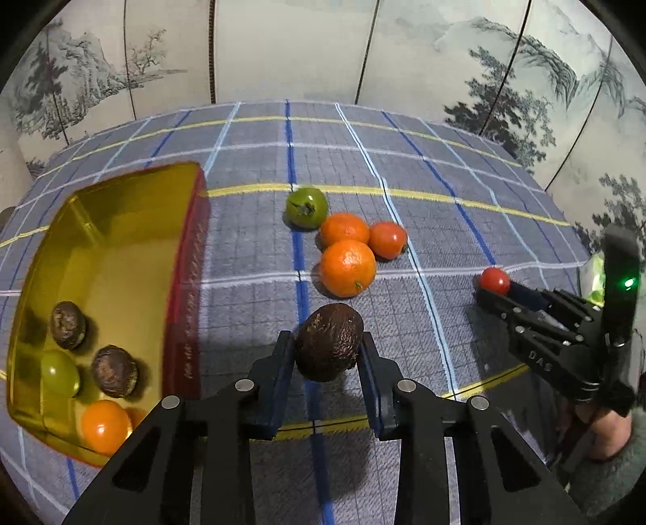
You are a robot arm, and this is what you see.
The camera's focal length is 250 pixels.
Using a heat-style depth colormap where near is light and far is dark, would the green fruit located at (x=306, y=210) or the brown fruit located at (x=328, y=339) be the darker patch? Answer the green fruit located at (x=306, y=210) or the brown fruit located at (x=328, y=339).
the green fruit

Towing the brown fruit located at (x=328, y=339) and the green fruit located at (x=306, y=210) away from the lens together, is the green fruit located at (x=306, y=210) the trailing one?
no

